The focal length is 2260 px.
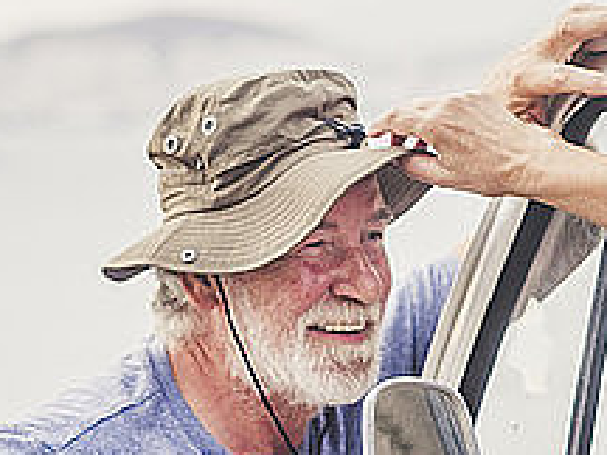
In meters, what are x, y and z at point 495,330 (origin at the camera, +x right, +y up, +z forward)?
(0.24, -0.13, 2.86)

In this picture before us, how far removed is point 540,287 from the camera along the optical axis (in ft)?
9.25

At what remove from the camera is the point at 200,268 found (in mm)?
2930

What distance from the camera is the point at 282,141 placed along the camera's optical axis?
301cm

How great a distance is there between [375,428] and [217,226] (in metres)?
0.61

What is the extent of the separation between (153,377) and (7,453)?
0.78ft

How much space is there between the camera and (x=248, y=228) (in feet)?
9.71

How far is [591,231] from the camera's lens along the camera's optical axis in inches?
108

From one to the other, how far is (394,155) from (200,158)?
0.30m

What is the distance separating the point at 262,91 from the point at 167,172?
19 cm

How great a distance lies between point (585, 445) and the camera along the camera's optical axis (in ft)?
8.78

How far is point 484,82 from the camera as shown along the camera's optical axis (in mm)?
2855

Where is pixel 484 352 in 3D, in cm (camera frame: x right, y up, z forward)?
(23, -16, 287)

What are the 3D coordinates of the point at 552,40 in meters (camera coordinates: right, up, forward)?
(0.30, 0.22, 2.73)

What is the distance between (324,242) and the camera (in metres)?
2.95

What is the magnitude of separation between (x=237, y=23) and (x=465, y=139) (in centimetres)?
582

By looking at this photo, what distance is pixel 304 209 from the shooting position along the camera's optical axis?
289cm
